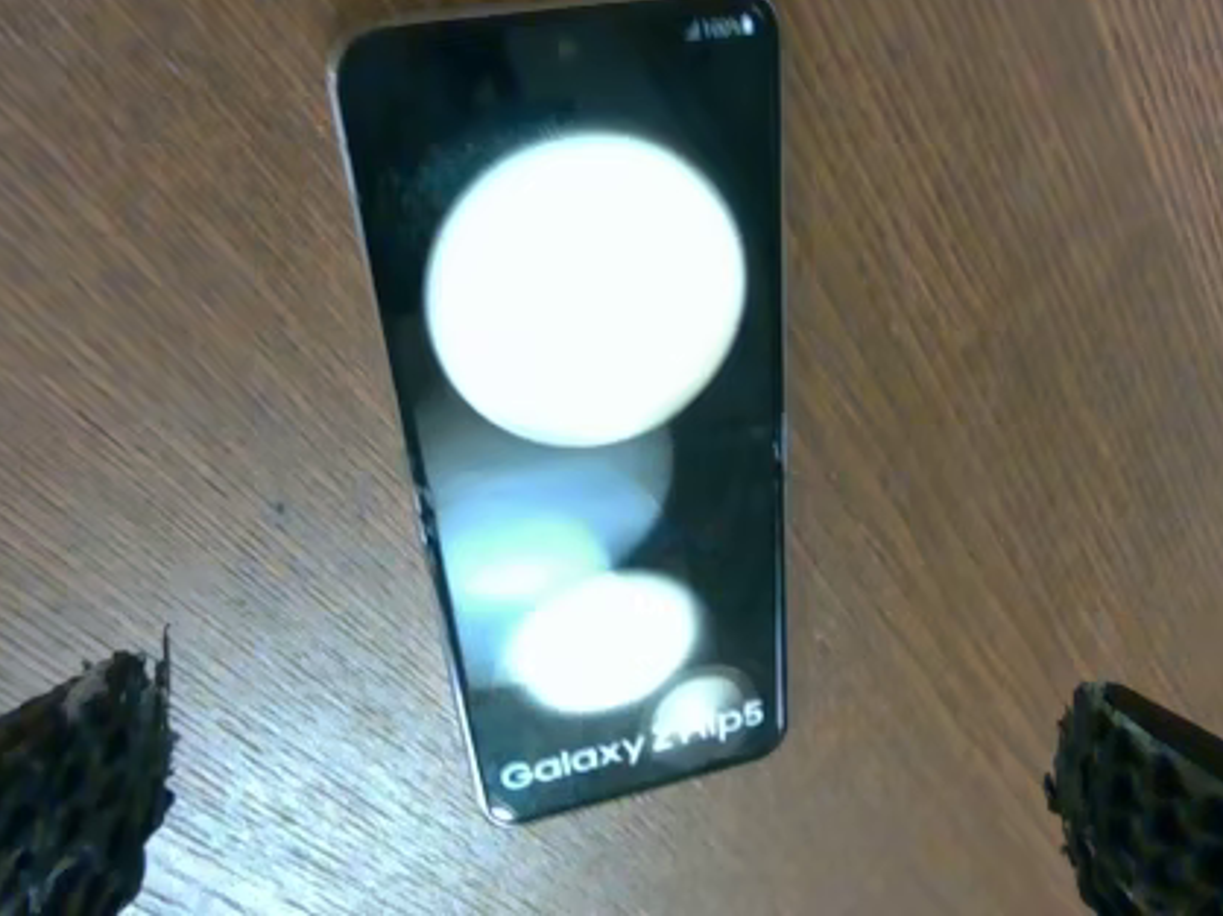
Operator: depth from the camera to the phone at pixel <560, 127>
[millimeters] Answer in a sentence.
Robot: The estimated depth of the phone at pixel <560, 127> from the camera is 152mm.
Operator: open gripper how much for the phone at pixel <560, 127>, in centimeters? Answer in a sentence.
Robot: The breadth of the phone at pixel <560, 127> is about 7.1cm.
